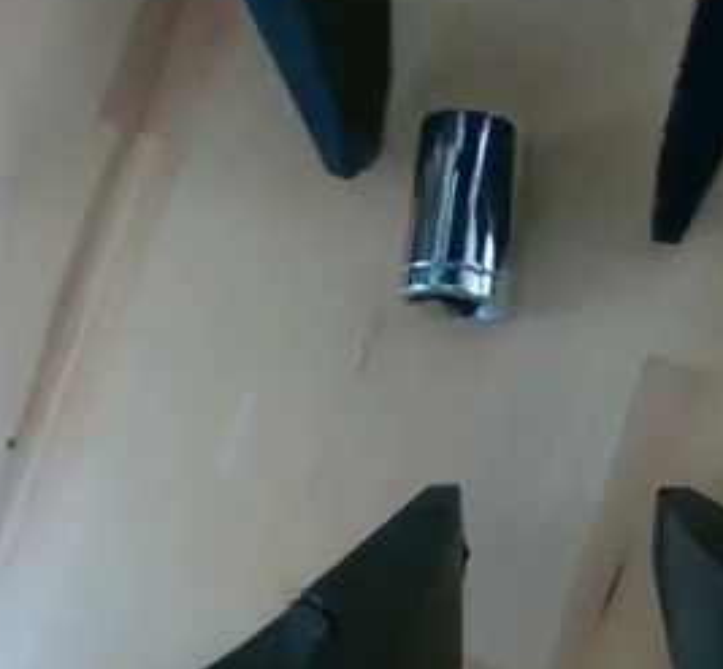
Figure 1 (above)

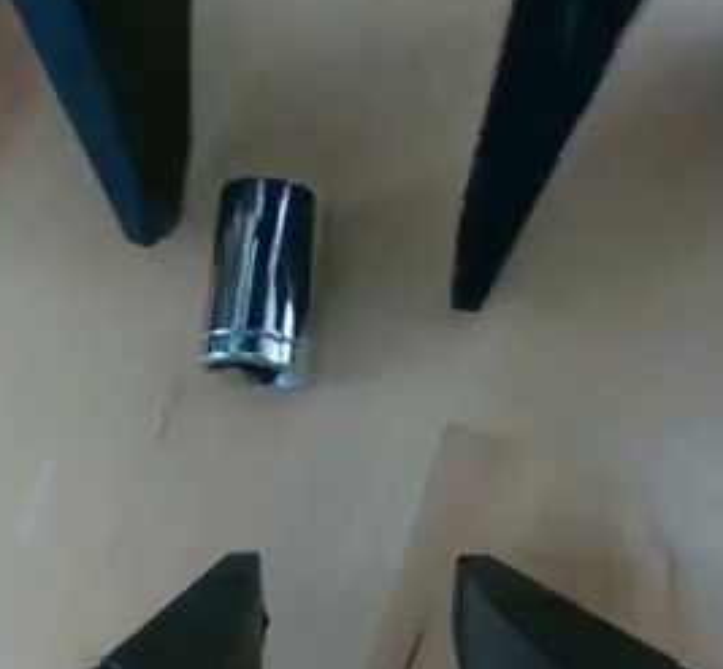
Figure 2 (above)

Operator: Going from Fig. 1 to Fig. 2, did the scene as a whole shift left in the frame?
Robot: Yes
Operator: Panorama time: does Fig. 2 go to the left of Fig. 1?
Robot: No
